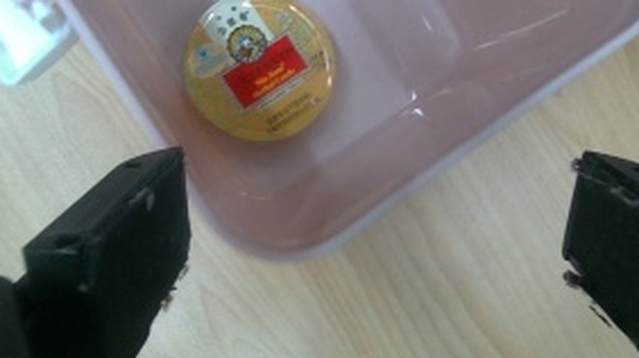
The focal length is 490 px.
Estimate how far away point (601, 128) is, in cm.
28.6
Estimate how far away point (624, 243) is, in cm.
8.1
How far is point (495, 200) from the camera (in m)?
0.276
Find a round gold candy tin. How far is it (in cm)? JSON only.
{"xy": [259, 53], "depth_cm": 22.5}
